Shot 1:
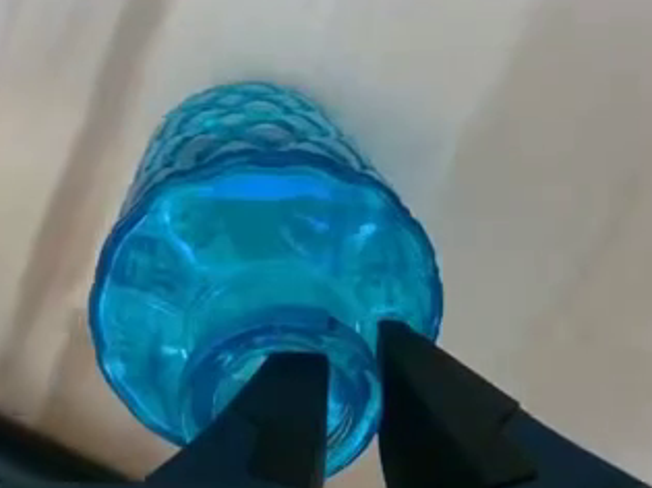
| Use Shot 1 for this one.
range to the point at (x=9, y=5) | 19.6 centimetres |
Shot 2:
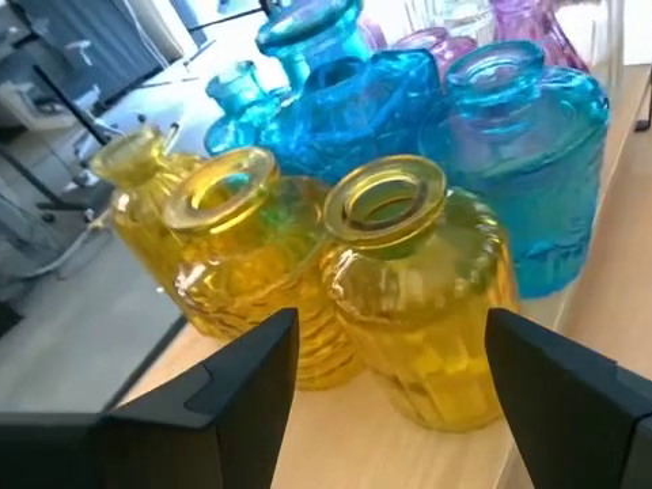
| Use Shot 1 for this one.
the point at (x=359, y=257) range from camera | 10.5 centimetres |
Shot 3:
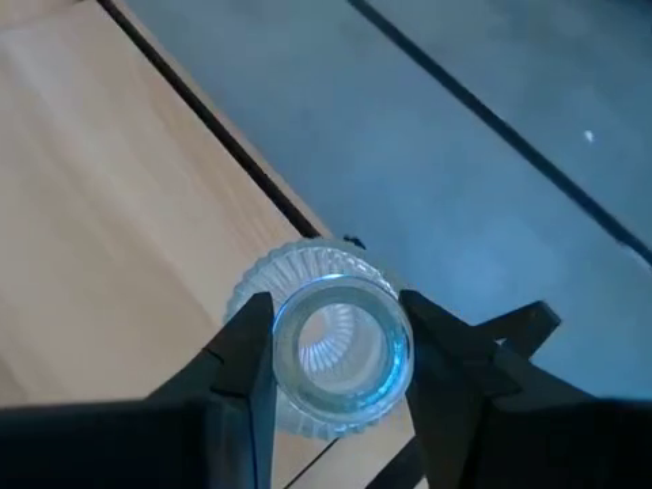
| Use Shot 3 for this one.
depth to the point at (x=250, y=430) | 7.0 centimetres |
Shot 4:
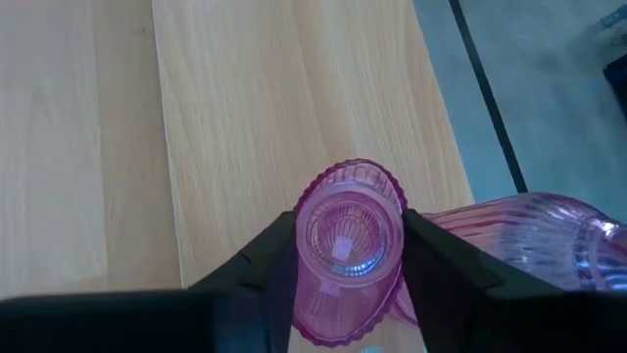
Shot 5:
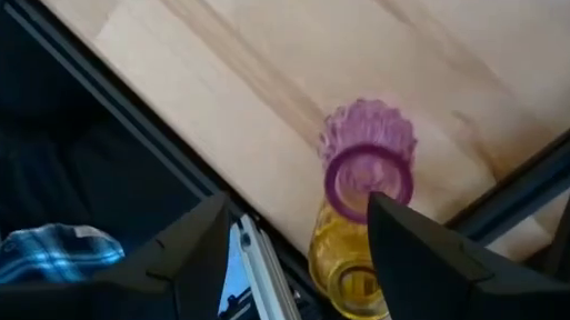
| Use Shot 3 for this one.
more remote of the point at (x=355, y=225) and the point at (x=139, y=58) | The point at (x=355, y=225) |
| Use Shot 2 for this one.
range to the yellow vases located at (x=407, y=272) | 11.6 centimetres |
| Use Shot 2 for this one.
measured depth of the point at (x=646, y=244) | 22.6 centimetres |
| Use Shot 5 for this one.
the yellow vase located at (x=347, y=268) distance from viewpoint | 19.1 centimetres |
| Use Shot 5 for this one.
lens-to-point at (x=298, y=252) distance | 30.5 centimetres |
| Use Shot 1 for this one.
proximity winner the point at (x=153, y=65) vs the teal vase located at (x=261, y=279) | The teal vase located at (x=261, y=279) |
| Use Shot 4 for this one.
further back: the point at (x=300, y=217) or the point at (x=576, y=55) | The point at (x=576, y=55) |
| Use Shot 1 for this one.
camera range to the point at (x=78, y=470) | 24.1 centimetres |
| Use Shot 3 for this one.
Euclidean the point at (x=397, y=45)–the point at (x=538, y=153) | 65.3 centimetres |
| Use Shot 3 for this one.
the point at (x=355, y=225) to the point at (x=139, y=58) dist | 103.7 centimetres |
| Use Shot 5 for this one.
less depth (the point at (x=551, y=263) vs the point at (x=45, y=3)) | The point at (x=551, y=263) |
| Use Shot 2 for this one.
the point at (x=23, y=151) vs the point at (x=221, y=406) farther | The point at (x=23, y=151) |
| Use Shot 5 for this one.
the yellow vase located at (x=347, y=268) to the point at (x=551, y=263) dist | 9.3 centimetres |
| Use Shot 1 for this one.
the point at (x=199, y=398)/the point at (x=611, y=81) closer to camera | The point at (x=199, y=398) |
